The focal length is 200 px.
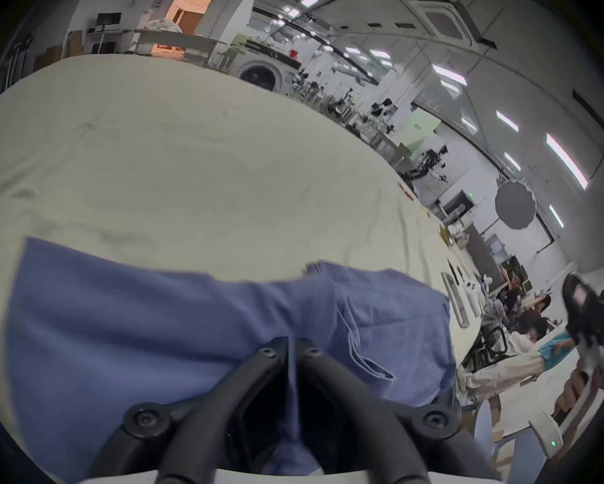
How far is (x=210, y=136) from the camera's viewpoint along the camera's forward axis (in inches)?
9.37

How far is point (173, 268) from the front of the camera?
0.384 feet

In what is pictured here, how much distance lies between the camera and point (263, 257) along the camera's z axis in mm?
168

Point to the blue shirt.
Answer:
(180, 320)

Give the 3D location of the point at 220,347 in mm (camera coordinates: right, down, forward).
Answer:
(-39, 51, 83)

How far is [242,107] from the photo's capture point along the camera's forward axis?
392 millimetres

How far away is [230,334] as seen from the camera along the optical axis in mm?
87

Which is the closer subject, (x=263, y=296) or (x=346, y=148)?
(x=263, y=296)

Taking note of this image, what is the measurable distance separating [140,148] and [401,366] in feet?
1.098

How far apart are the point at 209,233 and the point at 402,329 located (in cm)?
19.5

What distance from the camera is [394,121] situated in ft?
20.033

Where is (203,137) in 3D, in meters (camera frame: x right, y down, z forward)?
(-0.132, -0.145, 0.228)

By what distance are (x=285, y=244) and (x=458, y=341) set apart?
16.52 inches

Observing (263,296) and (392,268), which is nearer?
(263,296)

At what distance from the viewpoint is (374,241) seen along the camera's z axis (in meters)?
0.313

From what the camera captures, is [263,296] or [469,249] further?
[469,249]

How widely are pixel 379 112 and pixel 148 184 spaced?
5.435 m

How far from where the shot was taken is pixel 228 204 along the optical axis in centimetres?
18.2
